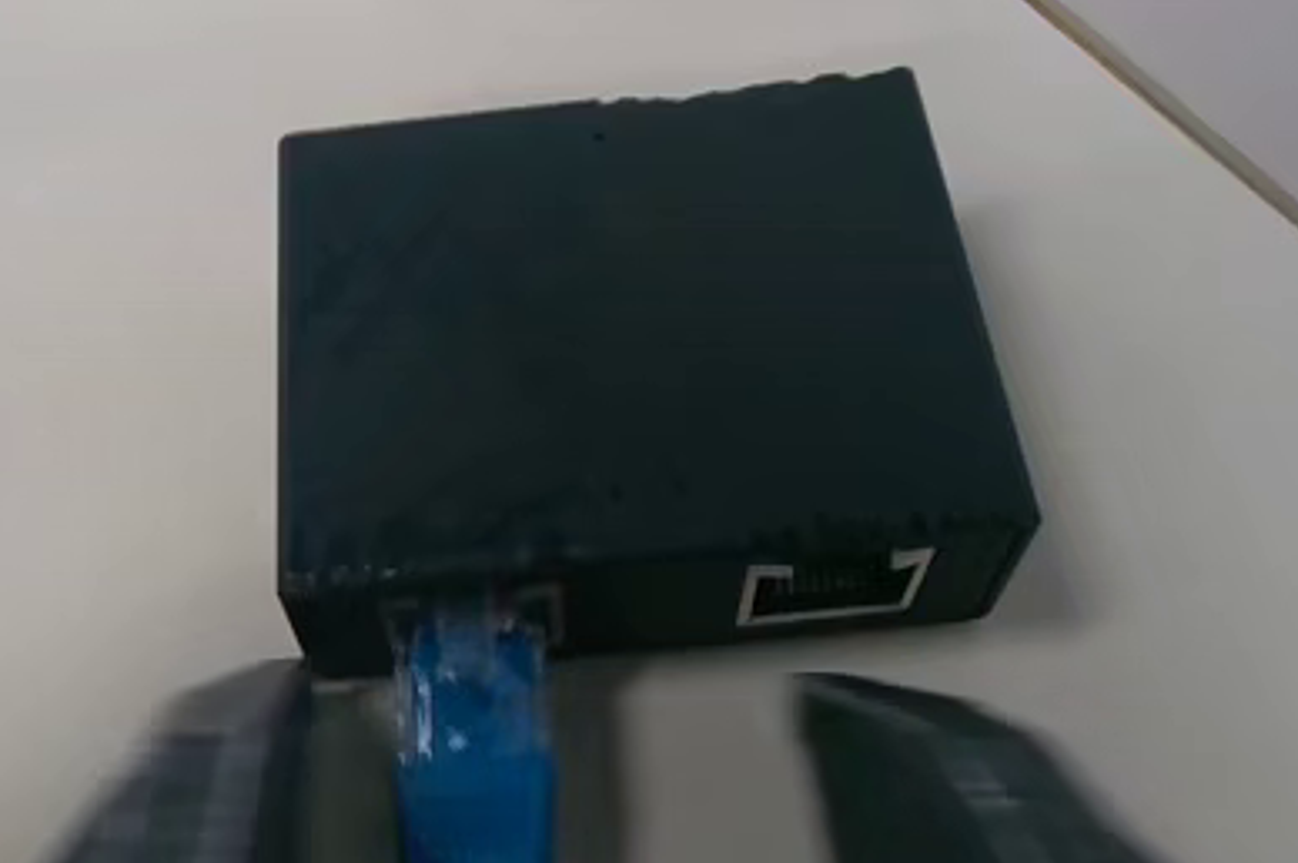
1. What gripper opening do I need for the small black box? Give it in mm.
53 mm
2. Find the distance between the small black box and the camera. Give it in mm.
99 mm
